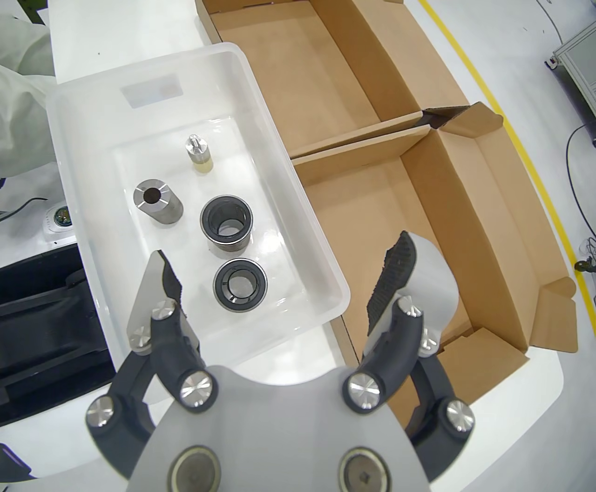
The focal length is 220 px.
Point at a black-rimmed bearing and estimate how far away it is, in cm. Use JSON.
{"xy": [240, 282], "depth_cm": 23.7}
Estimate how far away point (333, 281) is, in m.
0.208
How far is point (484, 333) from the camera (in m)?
0.298
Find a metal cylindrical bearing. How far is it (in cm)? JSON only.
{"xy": [154, 197], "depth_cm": 24.2}
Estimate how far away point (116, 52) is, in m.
0.313
